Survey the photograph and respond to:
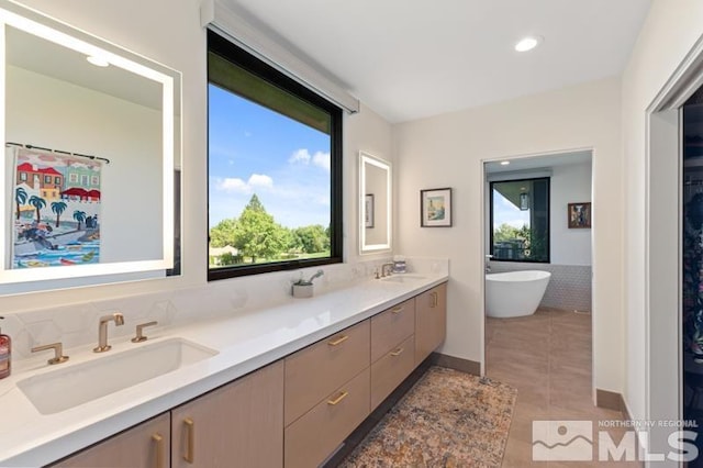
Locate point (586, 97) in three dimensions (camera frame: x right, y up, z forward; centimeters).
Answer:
(182, 106, 249)

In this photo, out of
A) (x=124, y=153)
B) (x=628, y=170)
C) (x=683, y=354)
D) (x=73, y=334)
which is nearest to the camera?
(x=73, y=334)

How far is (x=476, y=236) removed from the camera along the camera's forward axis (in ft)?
9.66

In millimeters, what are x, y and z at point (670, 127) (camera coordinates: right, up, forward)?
(1643, 546, 1649)

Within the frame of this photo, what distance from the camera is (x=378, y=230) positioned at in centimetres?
317

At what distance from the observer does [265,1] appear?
1632mm

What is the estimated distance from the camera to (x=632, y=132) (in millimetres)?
2039

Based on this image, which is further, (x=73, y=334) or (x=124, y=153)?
(x=124, y=153)

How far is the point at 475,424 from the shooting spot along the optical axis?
213 centimetres

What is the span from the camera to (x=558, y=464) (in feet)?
5.82

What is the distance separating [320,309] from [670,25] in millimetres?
2087

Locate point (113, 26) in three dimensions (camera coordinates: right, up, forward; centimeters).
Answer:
(-95, 83, 129)

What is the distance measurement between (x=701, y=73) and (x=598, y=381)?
6.93 feet

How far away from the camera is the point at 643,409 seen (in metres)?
1.77

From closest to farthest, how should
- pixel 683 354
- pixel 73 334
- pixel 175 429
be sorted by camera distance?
pixel 175 429
pixel 73 334
pixel 683 354

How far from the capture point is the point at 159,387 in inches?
35.2

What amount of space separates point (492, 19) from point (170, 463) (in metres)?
2.38

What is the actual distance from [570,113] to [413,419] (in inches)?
103

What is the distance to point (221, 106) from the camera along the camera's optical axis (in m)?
1.85

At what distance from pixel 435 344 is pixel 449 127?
202 cm

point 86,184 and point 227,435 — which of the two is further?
point 86,184

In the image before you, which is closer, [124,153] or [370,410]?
[124,153]

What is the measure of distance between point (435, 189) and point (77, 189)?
8.81ft
